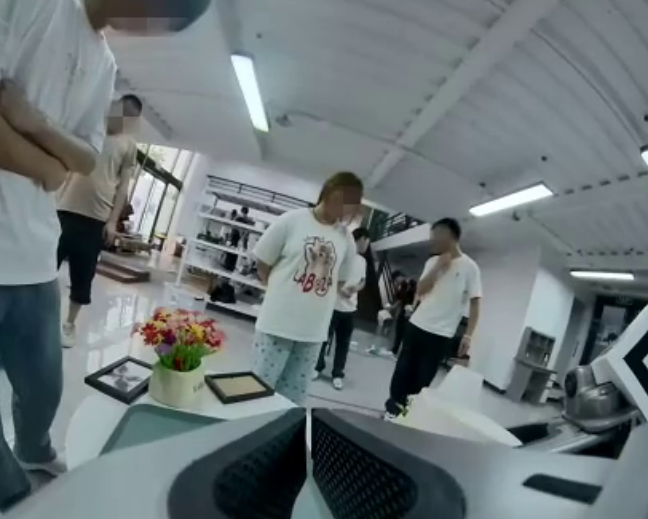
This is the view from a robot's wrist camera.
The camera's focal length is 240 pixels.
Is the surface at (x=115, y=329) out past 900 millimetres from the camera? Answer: yes
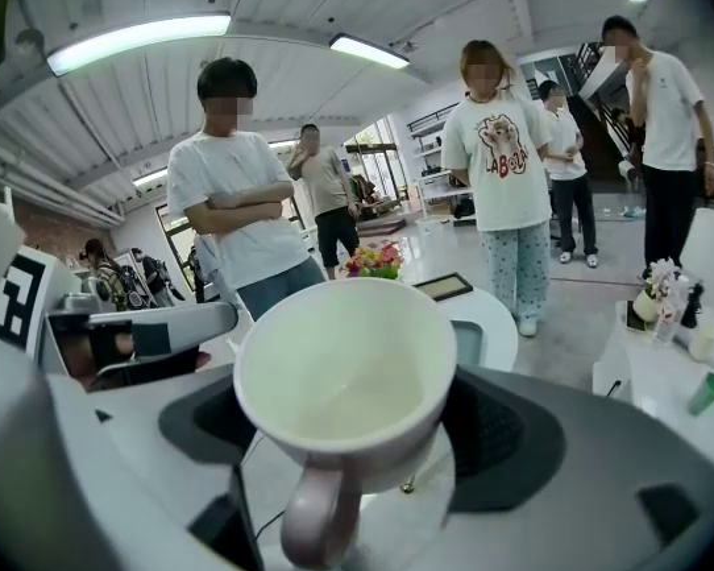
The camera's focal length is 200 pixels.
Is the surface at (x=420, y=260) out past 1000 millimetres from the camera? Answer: yes
